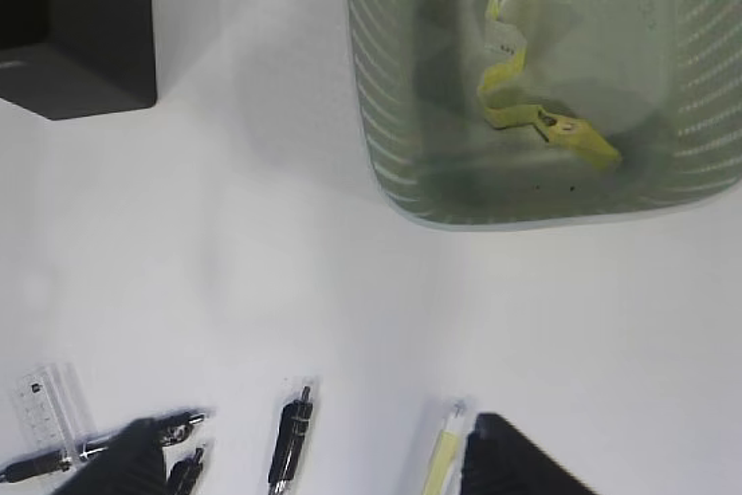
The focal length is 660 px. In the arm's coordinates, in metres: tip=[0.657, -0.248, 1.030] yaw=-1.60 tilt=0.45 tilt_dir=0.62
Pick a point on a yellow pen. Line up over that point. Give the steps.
Yellow pen: at (442, 466)
Spot straight below the gripper: (426, 311)
Offset right in the picture ≈ 0.010 m
Offset up in the picture ≈ -0.077 m
Picture right, in the arm's axes = (cos(yaw), sin(yaw)) = (cos(-1.60), sin(-1.60)) = (-0.029, -1.000)
Picture up, in the arm's axes = (-sin(yaw), cos(yaw)) = (1.000, -0.029)
Move = offset right × picture right + offset up × picture up = 0.010 × (-0.029, -1.000) + (-0.077) × (1.000, -0.029) = (-0.077, -0.008) m
Goal = tip + move = (0.657, -0.248) + (-0.077, -0.008) = (0.580, -0.256) m
Length of the move = √((-0.077)² + (-0.008)²) = 0.077 m
Lined up before moving (within 0.02 m)? 0.077 ≥ 0.02, so no
